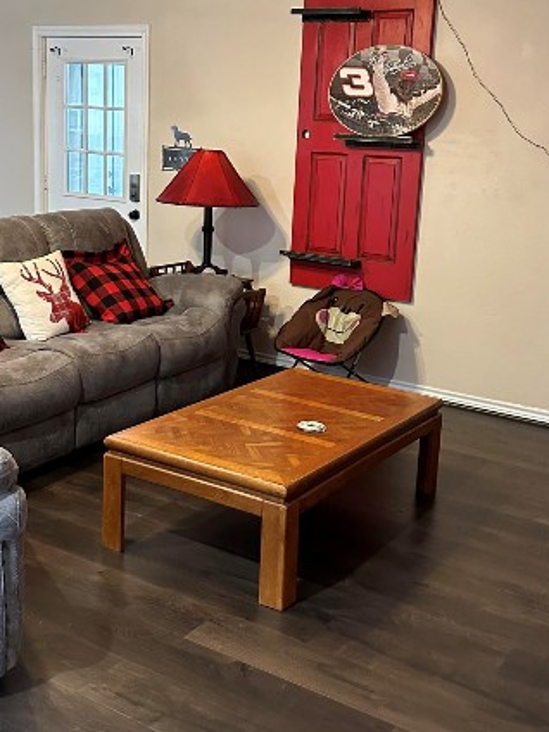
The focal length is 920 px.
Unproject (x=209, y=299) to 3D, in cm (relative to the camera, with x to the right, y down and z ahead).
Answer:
(-33, -35, 472)

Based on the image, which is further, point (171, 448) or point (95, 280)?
point (95, 280)

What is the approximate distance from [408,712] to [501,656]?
403 millimetres

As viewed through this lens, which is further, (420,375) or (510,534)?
(420,375)

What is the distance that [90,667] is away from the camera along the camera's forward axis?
2.54 meters

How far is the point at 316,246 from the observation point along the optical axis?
530 cm

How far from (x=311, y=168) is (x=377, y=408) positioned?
2081mm

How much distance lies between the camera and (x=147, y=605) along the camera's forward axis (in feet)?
9.39

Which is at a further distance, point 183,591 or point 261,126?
point 261,126

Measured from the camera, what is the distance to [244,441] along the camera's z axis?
3.14 m

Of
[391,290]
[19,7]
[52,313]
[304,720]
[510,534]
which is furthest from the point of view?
[19,7]

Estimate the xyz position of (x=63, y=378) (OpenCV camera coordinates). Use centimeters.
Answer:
(-85, 5, 372)

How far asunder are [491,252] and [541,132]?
26.2 inches

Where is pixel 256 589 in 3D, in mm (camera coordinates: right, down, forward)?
(-57, 707, 2987)

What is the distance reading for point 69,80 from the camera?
6.11 meters

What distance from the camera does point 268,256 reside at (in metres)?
5.52

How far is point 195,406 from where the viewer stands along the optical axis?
11.5ft

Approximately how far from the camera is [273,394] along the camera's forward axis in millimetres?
3704

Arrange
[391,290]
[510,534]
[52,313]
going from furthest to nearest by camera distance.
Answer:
[391,290] → [52,313] → [510,534]

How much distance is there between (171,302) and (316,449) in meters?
1.96

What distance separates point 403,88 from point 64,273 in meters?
2.01

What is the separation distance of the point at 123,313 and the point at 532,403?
7.07ft

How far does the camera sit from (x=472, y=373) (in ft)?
16.2
